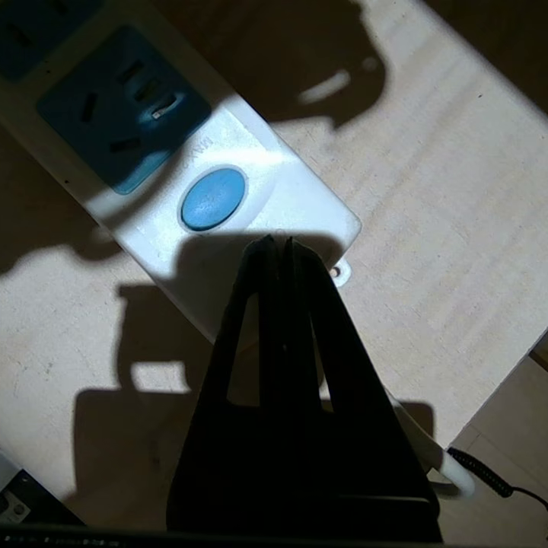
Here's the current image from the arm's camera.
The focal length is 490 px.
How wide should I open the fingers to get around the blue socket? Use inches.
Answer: I'd put it at 1.5 inches.
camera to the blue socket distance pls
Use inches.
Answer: 5.7 inches.
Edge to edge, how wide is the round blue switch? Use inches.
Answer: Probably around 0.5 inches.
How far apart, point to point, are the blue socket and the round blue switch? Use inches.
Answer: Looks like 1.5 inches.
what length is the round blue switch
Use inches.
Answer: Looks like 0.9 inches.
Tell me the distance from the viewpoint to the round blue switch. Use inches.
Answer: 5.4 inches from the camera.
